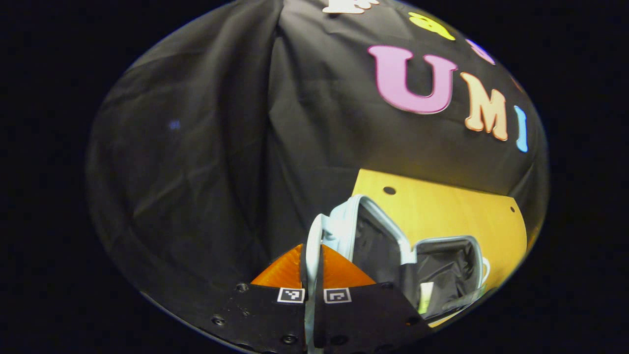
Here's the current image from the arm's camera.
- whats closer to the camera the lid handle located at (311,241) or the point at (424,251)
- the lid handle located at (311,241)
